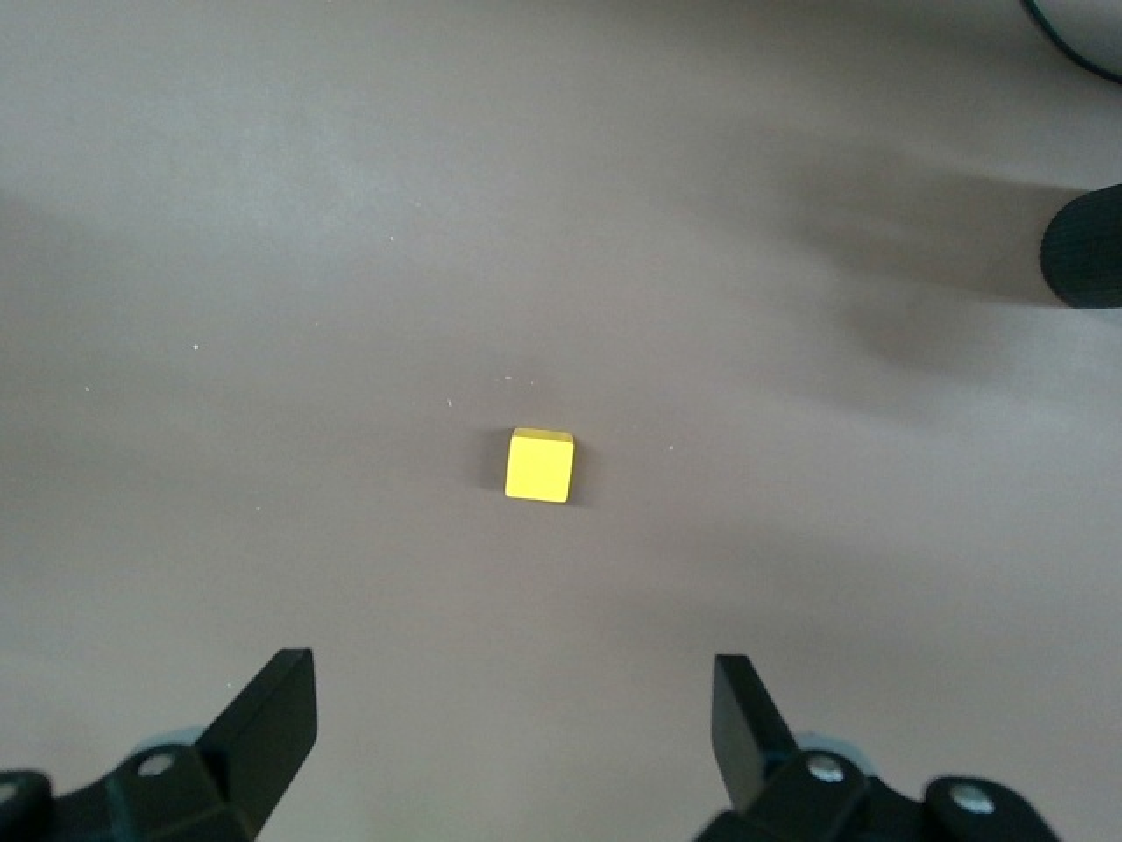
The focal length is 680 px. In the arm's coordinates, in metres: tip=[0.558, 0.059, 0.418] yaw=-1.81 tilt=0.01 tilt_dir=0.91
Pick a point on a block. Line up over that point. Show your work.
Block: at (540, 467)
Going straight down, the gripper lands at: (550, 447)
Error right in the image ≈ -0.008 m
Error up in the image ≈ -0.015 m
Image right, in the arm's axes = (cos(yaw), sin(yaw)) = (cos(-1.81), sin(-1.81)) = (-0.237, -0.972)
Image up, in the arm's axes = (-sin(yaw), cos(yaw)) = (0.972, -0.237)
Move = error right × image right + error up × image up = -0.008 × (-0.237, -0.972) + (-0.015) × (0.972, -0.237) = (-0.013, 0.011) m
Target = tip + move = (0.558, 0.059) + (-0.013, 0.011) = (0.545, 0.070) m
Distance to move = √((-0.013)² + 0.011²) = 0.017 m
Lined up before the move (within 0.02 m)? 0.017 < 0.02, so yes
